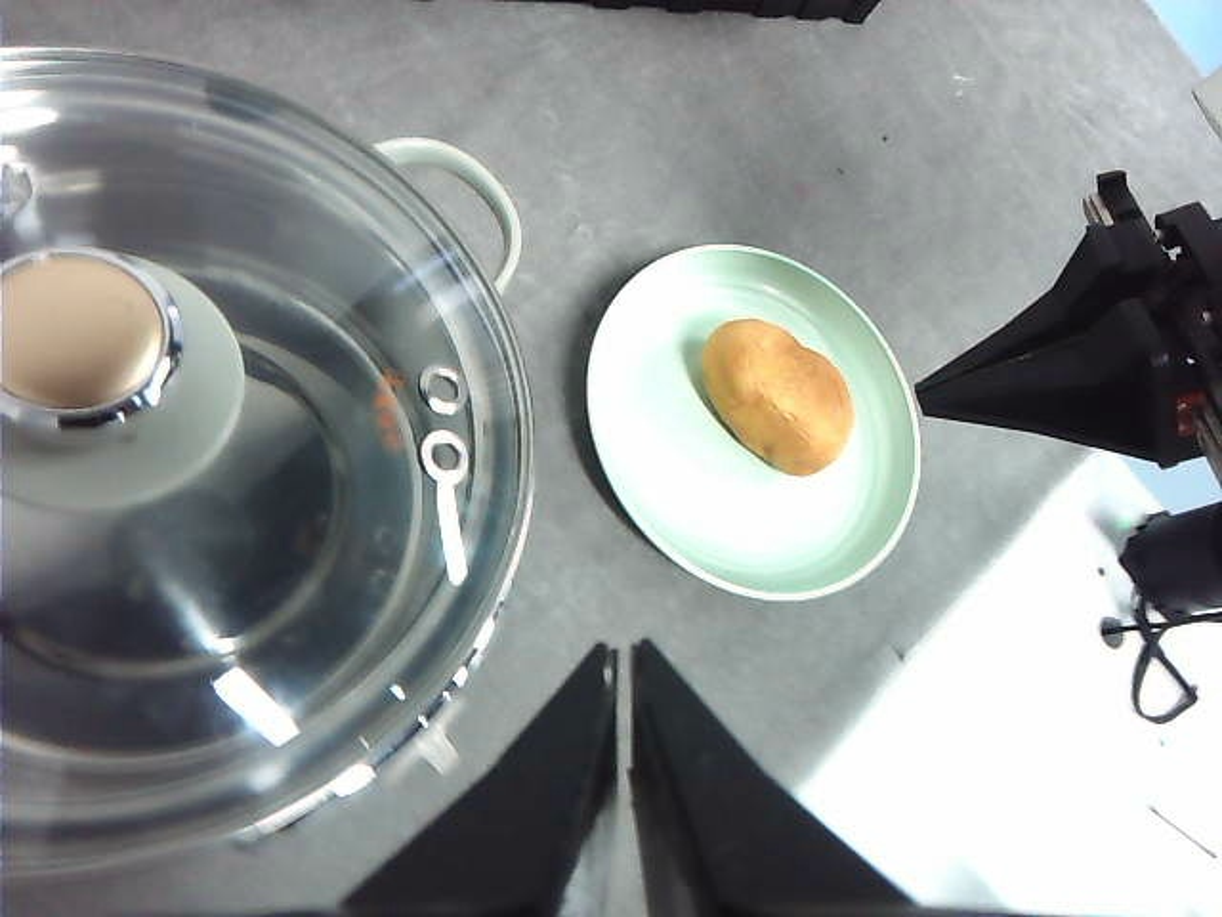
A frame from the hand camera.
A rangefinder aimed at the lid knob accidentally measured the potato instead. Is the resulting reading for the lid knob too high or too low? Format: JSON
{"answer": "too high"}
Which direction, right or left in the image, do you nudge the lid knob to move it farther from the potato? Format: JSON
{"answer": "left"}
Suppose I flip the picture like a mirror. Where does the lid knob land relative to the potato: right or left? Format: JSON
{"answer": "right"}
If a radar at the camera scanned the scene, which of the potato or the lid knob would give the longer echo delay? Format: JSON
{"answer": "the potato"}
